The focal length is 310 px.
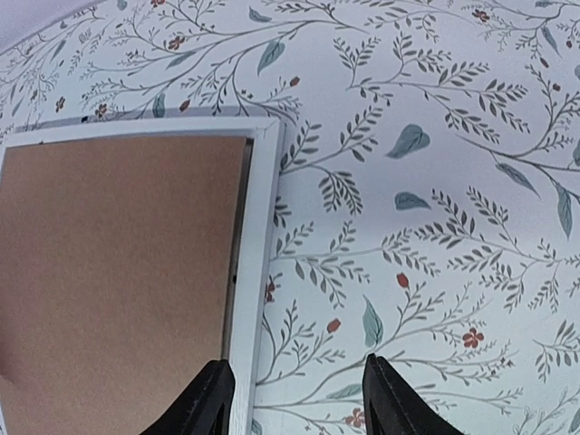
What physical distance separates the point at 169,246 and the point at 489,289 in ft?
0.68

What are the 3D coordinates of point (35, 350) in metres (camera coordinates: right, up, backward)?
(-0.243, -0.128, -0.204)

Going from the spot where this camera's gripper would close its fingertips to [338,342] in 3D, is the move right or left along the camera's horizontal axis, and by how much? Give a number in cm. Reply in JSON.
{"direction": "right", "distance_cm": 2.7}

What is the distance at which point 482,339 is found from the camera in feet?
0.53

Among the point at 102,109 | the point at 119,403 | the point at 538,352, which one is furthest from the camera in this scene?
the point at 102,109

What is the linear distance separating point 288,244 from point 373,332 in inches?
2.99

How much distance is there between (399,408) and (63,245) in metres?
0.25

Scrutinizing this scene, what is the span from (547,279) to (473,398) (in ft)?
0.31

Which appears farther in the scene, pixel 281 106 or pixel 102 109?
pixel 102 109

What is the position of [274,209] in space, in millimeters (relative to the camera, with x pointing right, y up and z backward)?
(-11, 4, -190)

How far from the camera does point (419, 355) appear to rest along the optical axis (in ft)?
0.55

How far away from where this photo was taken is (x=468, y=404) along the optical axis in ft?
0.52

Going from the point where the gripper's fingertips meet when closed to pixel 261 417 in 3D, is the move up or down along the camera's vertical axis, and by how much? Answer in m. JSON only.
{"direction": "down", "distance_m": 0.085}

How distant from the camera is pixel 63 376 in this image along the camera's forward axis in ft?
0.64

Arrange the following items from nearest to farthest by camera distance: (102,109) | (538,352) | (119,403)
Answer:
(538,352)
(119,403)
(102,109)

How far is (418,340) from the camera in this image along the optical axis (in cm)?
17.0

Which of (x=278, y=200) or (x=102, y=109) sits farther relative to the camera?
(x=102, y=109)

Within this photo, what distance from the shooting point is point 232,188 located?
0.608 feet

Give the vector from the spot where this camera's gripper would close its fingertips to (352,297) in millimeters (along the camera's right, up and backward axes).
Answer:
(35, 3, -87)

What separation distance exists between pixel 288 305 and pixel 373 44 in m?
0.19

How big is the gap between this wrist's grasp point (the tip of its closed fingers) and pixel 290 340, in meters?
0.09

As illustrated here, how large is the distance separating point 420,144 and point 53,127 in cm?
33.5

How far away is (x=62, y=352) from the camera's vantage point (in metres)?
0.20

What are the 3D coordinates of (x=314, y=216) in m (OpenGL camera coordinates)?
(0.014, 0.000, -0.189)

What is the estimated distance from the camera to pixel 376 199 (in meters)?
0.18

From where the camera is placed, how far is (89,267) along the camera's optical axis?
0.20 m
